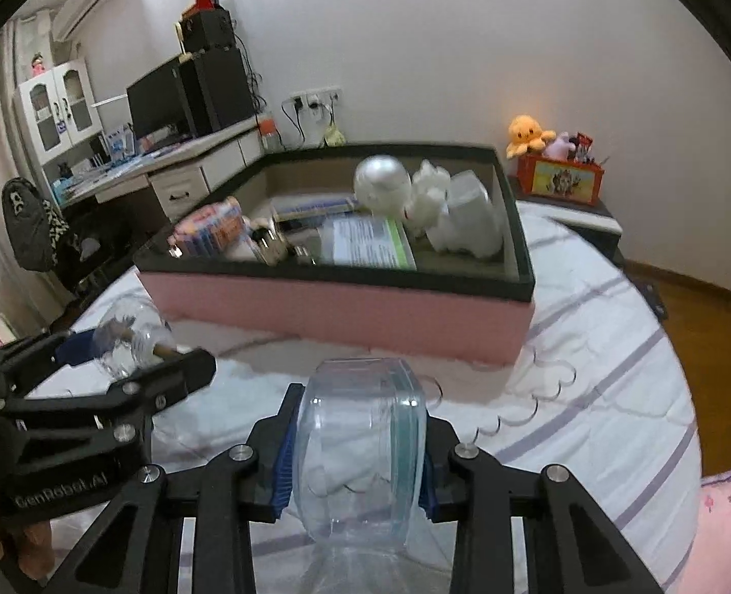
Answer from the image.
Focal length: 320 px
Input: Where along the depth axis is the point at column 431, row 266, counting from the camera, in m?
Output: roughly 0.221 metres
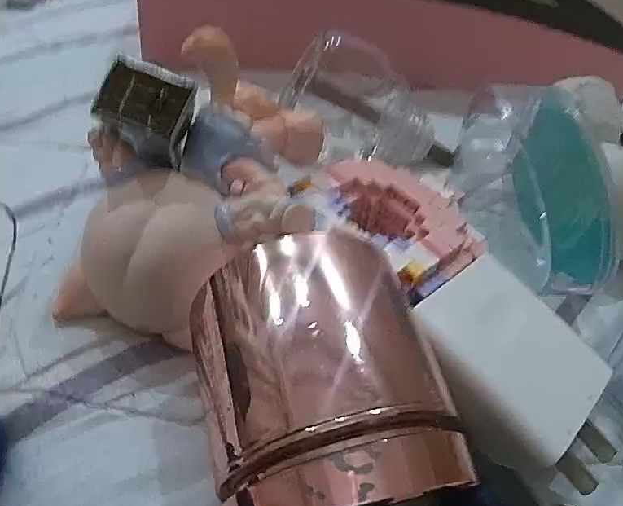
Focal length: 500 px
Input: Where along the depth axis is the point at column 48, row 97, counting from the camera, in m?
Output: roughly 0.185 metres
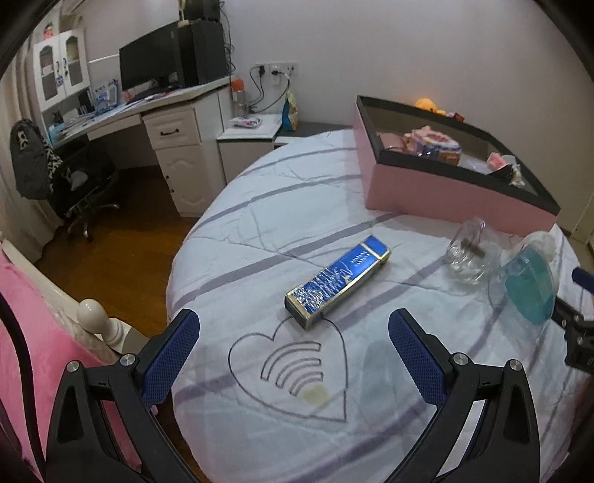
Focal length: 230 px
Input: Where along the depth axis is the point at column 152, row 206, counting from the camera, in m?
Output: roughly 1.316 metres
